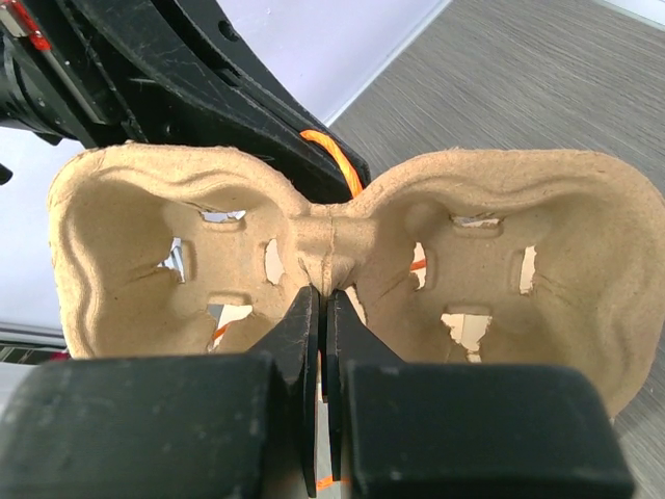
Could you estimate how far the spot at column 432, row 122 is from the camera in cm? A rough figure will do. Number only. 55
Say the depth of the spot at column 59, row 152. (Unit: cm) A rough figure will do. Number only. 56
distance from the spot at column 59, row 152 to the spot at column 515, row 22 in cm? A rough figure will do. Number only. 64
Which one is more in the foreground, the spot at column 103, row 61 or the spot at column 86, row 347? spot at column 103, row 61
